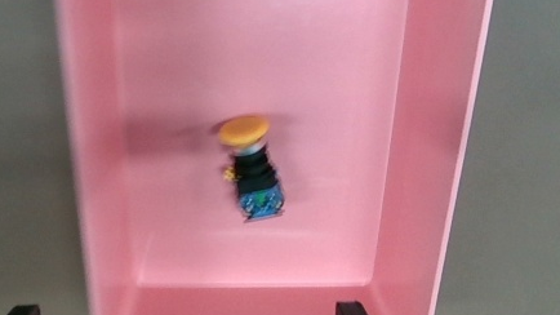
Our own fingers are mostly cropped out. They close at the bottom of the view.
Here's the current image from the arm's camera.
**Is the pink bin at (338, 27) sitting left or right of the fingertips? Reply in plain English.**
For the pink bin at (338, 27), it's right.

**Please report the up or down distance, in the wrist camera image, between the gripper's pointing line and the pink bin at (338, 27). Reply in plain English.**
Nudge it 11.1 centimeters up.

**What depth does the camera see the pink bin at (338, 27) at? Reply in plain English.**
Roughly 37.9 centimeters.

